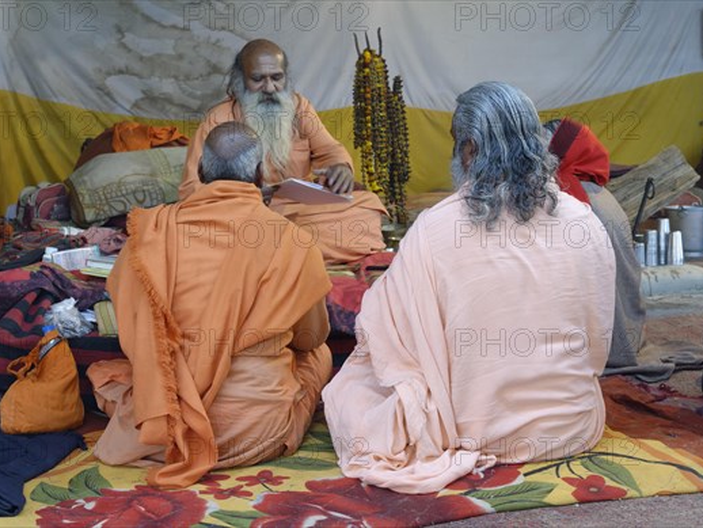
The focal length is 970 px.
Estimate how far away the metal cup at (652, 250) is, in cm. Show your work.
Endpoints: (651, 229), (651, 266)
Physical span ≈ 26.2 cm
Apparent span = 266 - 229 = 37 px
Depth = focal length · physical span / apparent span = 970 · 26.2 / 37 = 686.9 cm
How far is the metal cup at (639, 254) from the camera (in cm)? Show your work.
Endpoints: (640, 241), (641, 266)
Physical span ≈ 17.6 cm
Apparent span = √((641 - 640)² + (266 - 241)²) = 25 px
Depth = focal length · physical span / apparent span = 970 · 17.6 / 25 = 682.9 cm
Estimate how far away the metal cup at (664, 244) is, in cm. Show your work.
Endpoints: (663, 217), (664, 264)
Physical span ≈ 33.3 cm
Apparent span = √((664 - 663)² + (264 - 217)²) = 47 px
Depth = focal length · physical span / apparent span = 970 · 33.3 / 47 = 687.3 cm
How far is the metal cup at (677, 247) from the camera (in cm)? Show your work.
Endpoints: (676, 230), (675, 265)
Physical span ≈ 24.8 cm
Apparent span = √((676 - 675)² + (265 - 230)²) = 35 px
Depth = focal length · physical span / apparent span = 970 · 24.8 / 35 = 687.3 cm
